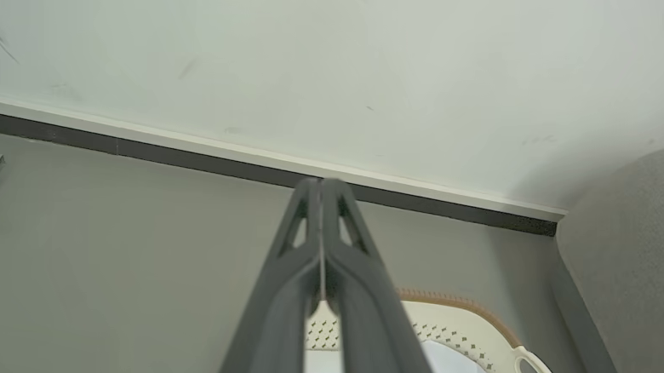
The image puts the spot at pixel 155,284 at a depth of 56 centimetres.
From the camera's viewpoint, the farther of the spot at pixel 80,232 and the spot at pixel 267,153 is the spot at pixel 267,153.
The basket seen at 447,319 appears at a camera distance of 51 centimetres.
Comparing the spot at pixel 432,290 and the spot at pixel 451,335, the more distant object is the spot at pixel 432,290.
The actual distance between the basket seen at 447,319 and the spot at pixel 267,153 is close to 38 centimetres.
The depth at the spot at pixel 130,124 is 66 centimetres.
